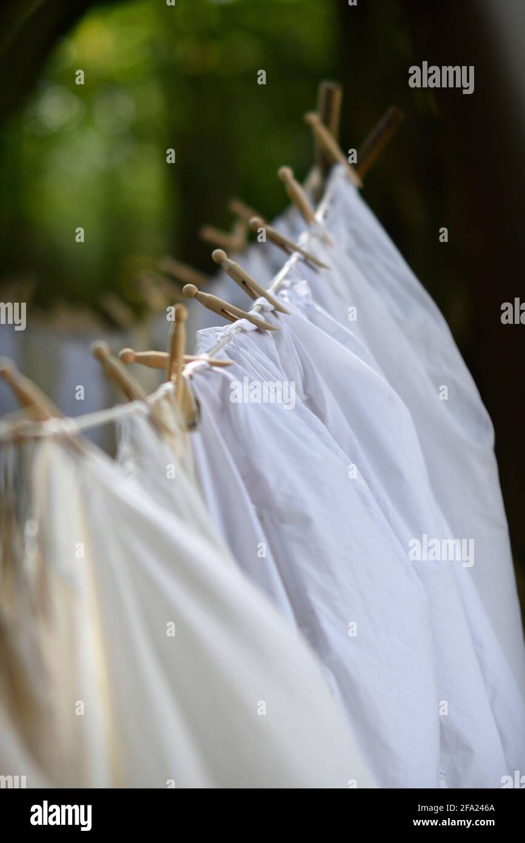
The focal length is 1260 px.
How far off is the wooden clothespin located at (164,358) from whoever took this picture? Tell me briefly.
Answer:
Estimated at 1.091 meters.
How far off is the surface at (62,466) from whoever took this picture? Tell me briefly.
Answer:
Estimated at 0.928 meters.
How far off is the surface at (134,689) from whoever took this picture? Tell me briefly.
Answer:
Estimated at 0.937 meters.
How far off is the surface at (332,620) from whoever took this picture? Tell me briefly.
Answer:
Estimated at 1.059 meters.
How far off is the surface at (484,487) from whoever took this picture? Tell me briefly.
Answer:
Estimated at 1.321 meters.
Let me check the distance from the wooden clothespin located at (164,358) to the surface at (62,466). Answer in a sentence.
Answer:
That's roughly 0.196 meters.
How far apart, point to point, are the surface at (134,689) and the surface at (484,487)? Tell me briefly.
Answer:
Close to 0.521 meters.
